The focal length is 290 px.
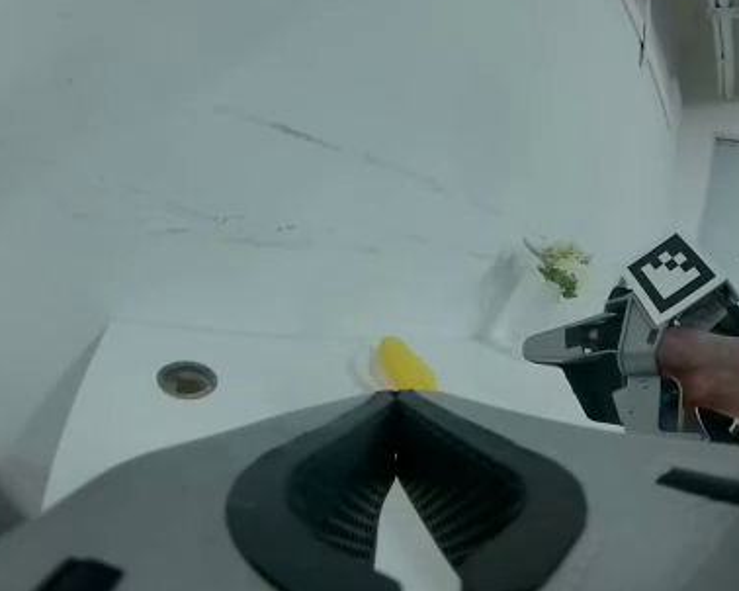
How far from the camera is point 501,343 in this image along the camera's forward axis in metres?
0.774

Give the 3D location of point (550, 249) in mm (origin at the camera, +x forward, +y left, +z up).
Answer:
(597, -410, 95)

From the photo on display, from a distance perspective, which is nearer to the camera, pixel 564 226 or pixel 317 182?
pixel 317 182

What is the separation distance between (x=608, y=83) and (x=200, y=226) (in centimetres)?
128.4

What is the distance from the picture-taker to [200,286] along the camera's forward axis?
401 mm

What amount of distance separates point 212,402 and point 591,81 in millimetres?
1211

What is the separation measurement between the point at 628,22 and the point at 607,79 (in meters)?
0.438

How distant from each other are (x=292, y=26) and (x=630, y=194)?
1516mm

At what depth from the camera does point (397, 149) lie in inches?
17.70

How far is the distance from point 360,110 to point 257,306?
0.343m

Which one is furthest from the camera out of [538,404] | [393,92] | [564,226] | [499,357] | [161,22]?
[564,226]

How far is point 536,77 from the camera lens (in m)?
0.525

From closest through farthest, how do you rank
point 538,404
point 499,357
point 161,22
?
1. point 161,22
2. point 538,404
3. point 499,357

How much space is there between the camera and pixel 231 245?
39.8cm

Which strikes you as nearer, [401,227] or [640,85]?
[401,227]

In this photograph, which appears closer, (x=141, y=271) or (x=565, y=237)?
(x=141, y=271)

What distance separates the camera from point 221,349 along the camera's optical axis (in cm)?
40.2

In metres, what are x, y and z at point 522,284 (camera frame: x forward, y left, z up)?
(0.781, -0.435, 0.022)

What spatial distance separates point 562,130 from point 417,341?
2.268 ft

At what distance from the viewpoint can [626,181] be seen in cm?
96.3

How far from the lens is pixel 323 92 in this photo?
0.361 metres

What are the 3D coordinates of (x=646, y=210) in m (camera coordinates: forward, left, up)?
(1.240, -1.576, 0.432)

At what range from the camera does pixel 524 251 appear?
0.731 m
